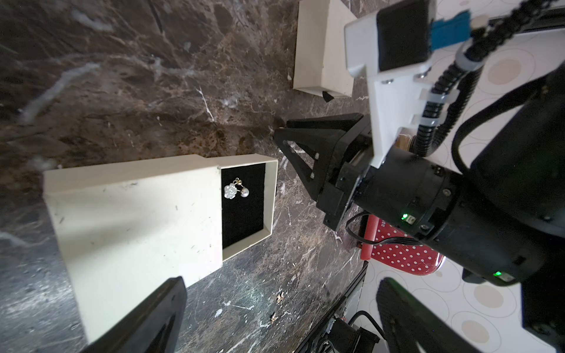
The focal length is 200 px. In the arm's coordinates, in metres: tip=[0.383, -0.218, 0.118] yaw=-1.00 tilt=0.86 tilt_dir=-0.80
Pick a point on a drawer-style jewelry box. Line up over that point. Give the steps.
Drawer-style jewelry box: at (131, 219)
Spot straight below the gripper: (207, 233)
Error right in the picture ≈ -0.039 m
Error up in the picture ≈ 0.028 m
Picture right, in the arm's axes = (cos(yaw), sin(yaw)) = (cos(-1.00), sin(-1.00)) = (0.540, -0.841)
Picture up, in the arm's axes = (-sin(yaw), cos(yaw)) = (0.841, 0.540)
Move = error right × picture right + error up × picture up = -0.039 × (0.540, -0.841) + 0.028 × (0.841, 0.540) = (0.002, 0.048) m
Target = tip + move = (0.383, -0.218) + (0.002, 0.048) = (0.385, -0.170) m
Length of the move = √(0.002² + 0.048²) = 0.048 m
Lined up to begin with (within 0.02 m)? 0.048 ≥ 0.02, so no
